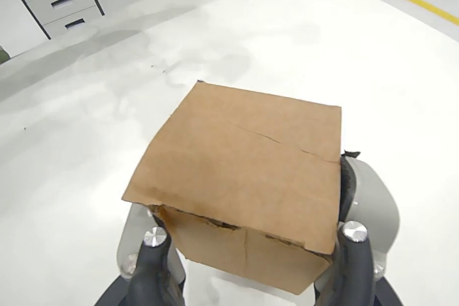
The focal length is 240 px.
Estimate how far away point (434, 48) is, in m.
0.282
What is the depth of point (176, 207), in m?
0.087
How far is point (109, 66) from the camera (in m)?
0.328
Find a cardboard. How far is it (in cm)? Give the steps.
Position in the image: (240, 173)
Endpoints: (147, 148), (338, 206)
Size in pixels = √((338 − 147)² + (206 − 148)²) = 200 px
Physical size ≈ 7.9 cm
Distance from the camera = focal length × physical size ÷ size in pixels = 240 × 7.9 ÷ 200 = 9.5 cm
